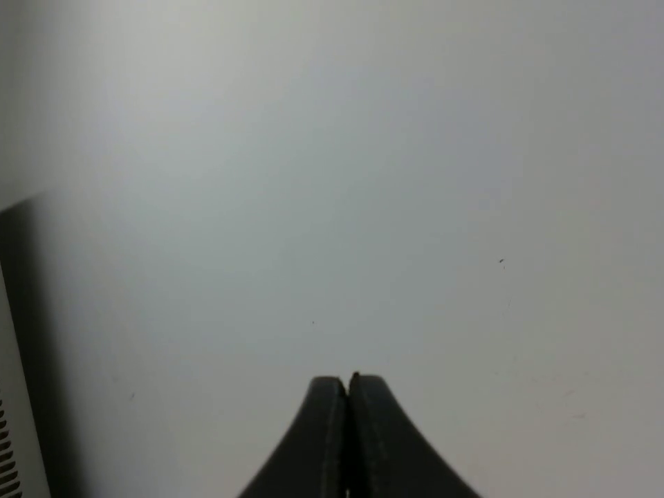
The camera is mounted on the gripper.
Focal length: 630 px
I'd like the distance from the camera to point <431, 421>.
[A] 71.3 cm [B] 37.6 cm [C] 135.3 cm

A

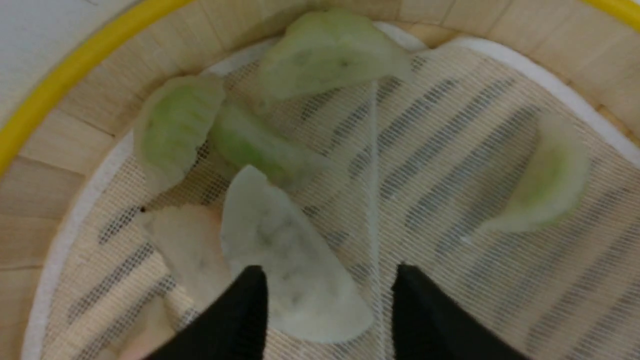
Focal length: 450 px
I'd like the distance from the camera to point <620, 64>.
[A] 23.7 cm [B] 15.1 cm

B

